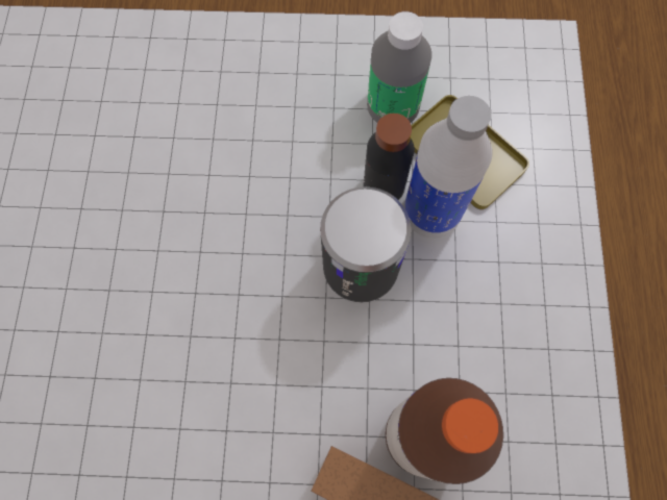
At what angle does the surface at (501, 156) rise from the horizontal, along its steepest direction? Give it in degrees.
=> 0°.
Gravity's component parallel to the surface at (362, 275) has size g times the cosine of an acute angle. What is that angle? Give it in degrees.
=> 1°.
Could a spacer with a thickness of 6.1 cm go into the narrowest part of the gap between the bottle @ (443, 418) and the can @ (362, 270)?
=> Yes.
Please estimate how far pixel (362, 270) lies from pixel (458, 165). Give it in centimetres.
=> 11.1 cm.
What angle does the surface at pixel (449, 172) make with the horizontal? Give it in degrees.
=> 66°.
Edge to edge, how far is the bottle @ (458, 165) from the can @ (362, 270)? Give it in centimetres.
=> 2.8 cm.
